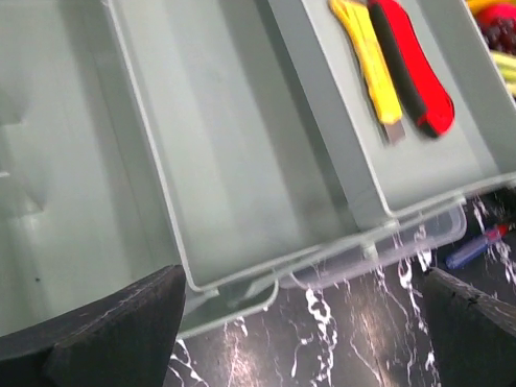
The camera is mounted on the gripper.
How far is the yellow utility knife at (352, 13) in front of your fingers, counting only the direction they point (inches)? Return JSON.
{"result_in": 11.0}
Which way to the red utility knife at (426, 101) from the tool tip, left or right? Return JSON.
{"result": "right"}
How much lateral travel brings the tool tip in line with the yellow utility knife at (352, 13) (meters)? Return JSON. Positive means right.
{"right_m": 0.039}
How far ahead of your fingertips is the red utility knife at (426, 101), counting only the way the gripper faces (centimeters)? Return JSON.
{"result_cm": 21.1}
